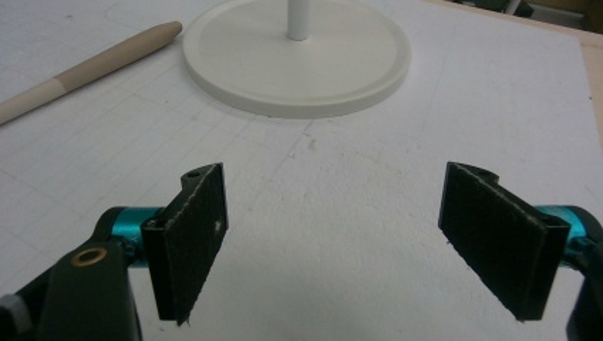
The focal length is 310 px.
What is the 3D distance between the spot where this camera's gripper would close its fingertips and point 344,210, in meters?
0.069

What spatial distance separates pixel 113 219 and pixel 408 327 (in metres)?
0.128

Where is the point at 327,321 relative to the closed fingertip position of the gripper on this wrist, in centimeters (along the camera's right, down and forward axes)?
(0.3, 6.2, 2.6)

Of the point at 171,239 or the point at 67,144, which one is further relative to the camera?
the point at 67,144

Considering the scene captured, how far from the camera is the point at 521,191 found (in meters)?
0.190

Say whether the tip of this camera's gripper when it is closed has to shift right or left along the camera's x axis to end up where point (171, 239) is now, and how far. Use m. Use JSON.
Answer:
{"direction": "left", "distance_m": 0.037}

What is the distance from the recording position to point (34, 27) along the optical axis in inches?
11.94

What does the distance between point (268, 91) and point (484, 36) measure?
249mm

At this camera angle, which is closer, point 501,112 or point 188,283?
point 188,283

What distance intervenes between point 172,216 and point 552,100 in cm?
30.7

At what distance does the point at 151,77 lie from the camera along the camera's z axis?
255 millimetres

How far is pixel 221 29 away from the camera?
28.7 cm

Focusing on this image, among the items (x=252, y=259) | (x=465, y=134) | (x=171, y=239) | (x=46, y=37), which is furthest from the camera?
(x=46, y=37)

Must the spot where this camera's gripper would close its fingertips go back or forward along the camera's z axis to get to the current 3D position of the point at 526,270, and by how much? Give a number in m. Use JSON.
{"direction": "back", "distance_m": 0.044}

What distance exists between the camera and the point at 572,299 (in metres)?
0.148

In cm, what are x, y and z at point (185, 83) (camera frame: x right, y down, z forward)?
(-9.4, -7.1, 25.1)

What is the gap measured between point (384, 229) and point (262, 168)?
0.082m

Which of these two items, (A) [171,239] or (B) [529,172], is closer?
(A) [171,239]

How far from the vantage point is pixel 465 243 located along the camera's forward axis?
0.297 ft

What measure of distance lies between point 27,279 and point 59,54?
21.9 cm

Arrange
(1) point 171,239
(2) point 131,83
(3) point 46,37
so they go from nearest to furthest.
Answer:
1. (1) point 171,239
2. (2) point 131,83
3. (3) point 46,37

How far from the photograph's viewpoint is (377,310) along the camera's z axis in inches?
5.60

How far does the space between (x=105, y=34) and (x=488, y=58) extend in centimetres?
37.0

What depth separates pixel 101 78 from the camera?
9.92 inches

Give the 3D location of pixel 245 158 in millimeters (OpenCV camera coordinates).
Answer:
(-36, -8, 200)

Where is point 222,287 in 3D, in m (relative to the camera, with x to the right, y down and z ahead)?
(-0.037, 0.056, 0.147)

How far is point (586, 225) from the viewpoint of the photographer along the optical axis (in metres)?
0.071
